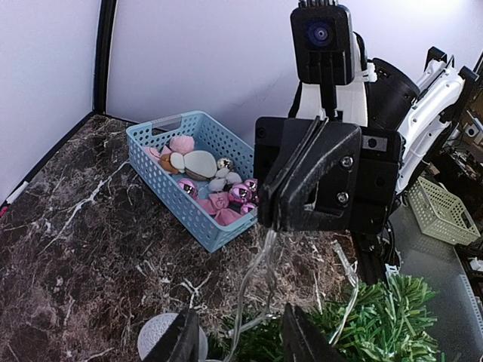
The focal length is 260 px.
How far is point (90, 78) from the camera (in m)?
0.583
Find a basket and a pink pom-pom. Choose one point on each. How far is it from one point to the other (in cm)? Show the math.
Basket: at (213, 139), depth ≈ 60.4 cm
Pink pom-pom: at (182, 145), depth ≈ 56.1 cm
Offset across the image ≈ 7.0 cm
Depth offset = 60.4 − 56.1 = 4.3 cm
Distance = √(offset across the image² + depth offset²) = √(7.0² + 4.3²) = 8.2 cm
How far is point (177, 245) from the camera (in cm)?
41.8
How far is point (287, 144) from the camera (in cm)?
12.9
